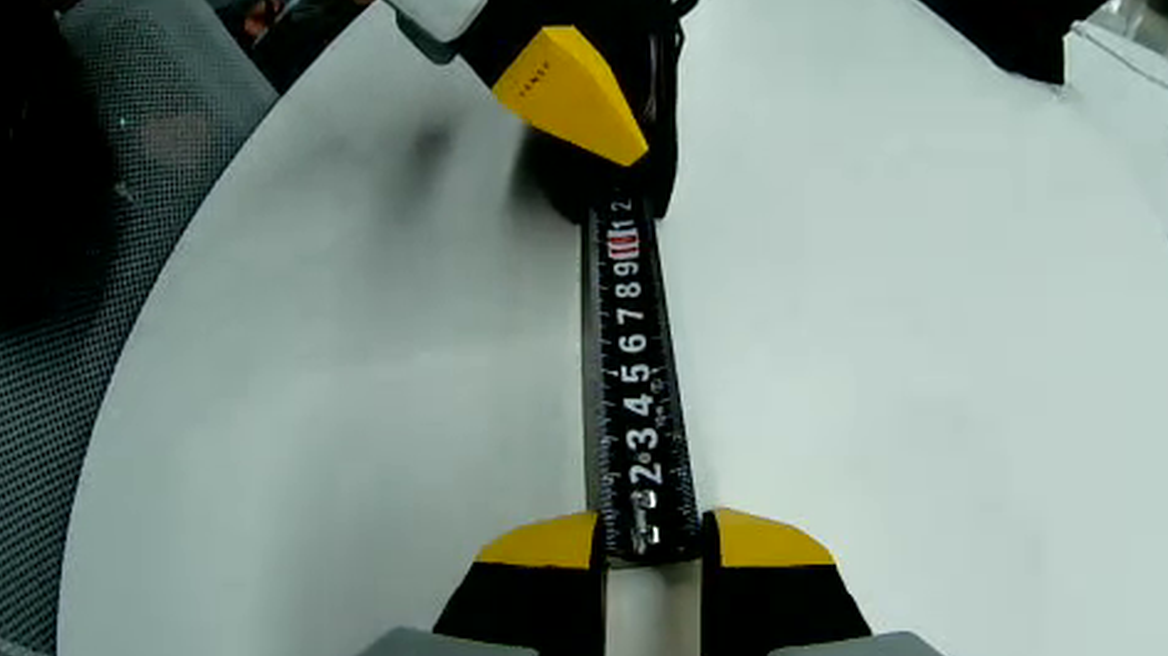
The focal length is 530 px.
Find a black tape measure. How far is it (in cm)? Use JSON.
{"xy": [642, 479], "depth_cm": 11.4}
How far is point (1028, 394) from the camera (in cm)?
15.3
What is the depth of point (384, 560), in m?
0.12
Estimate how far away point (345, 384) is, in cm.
15.3
